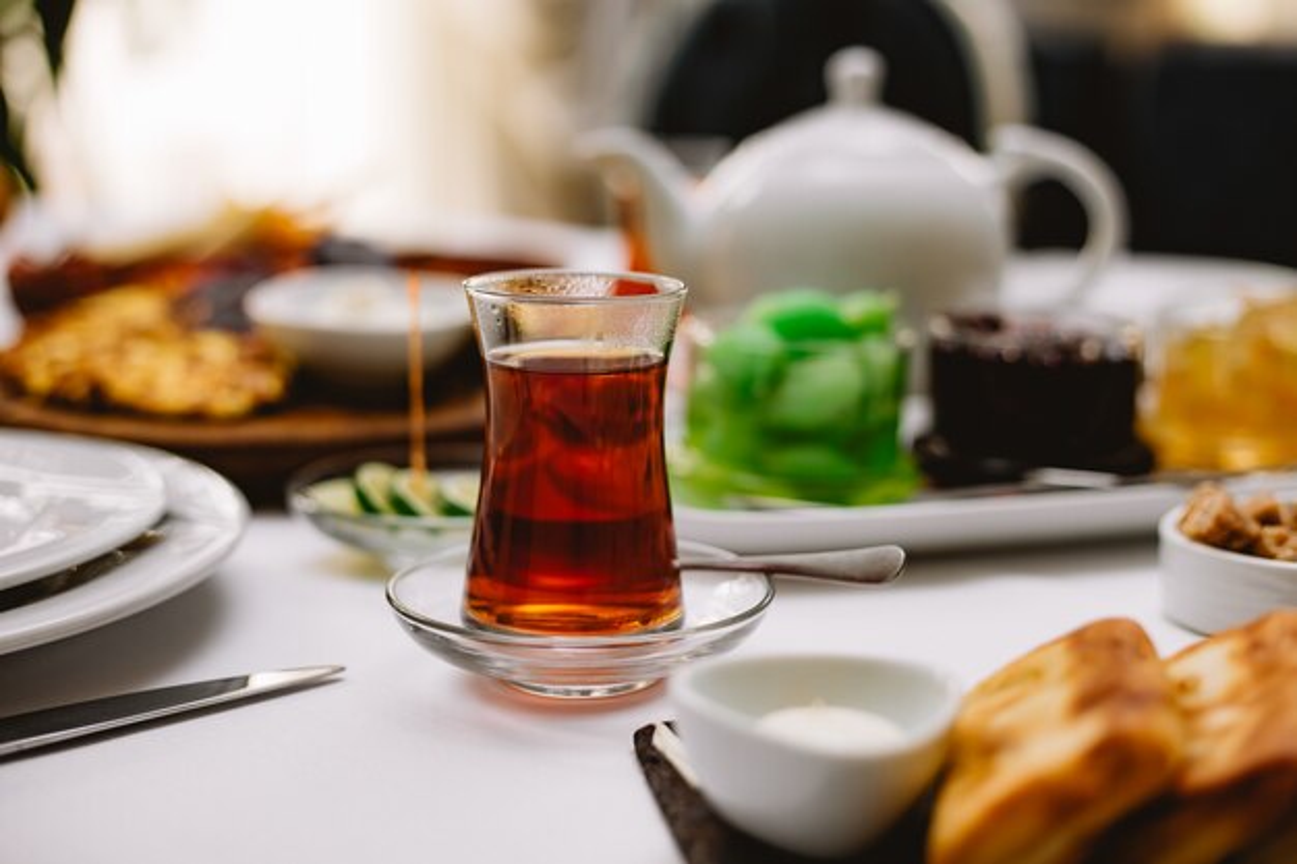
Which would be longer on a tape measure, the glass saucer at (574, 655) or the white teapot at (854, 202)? The white teapot.
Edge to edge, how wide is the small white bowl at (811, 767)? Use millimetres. About 61 mm.
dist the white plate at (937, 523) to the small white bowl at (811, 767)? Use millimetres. About 230 mm.
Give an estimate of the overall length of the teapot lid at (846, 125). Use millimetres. About 100 mm.
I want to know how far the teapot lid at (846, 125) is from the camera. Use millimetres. About 934 mm.
